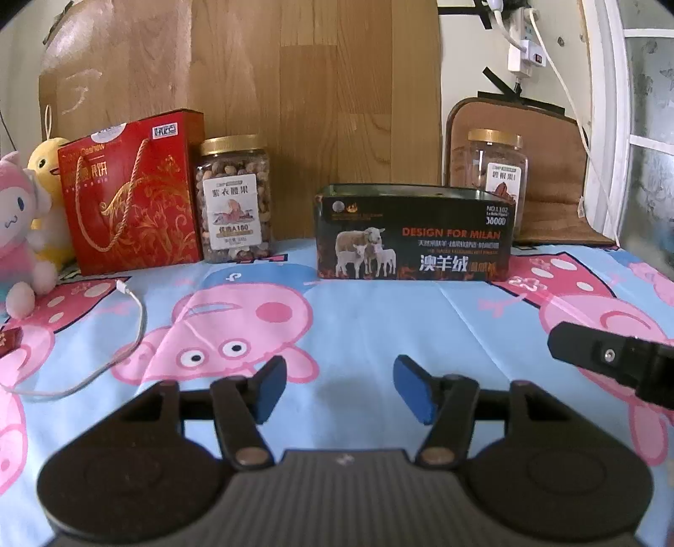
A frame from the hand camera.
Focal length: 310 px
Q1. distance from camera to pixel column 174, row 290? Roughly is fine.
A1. 29 cm

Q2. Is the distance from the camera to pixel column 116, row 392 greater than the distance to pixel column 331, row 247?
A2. no

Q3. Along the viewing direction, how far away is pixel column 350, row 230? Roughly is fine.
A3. 29 cm

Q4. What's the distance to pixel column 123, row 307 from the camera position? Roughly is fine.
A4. 25 cm

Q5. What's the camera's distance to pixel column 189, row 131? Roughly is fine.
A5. 31 cm

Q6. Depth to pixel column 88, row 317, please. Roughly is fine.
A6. 23 cm

